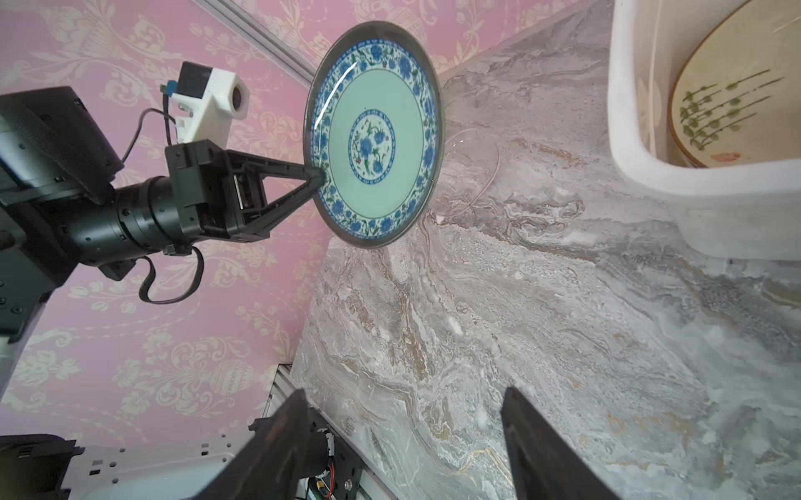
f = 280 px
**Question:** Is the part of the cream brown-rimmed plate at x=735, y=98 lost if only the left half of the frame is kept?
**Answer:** yes

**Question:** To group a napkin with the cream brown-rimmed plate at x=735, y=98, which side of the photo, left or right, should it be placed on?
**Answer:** right

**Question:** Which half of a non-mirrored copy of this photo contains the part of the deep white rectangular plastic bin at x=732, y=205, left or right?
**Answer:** right

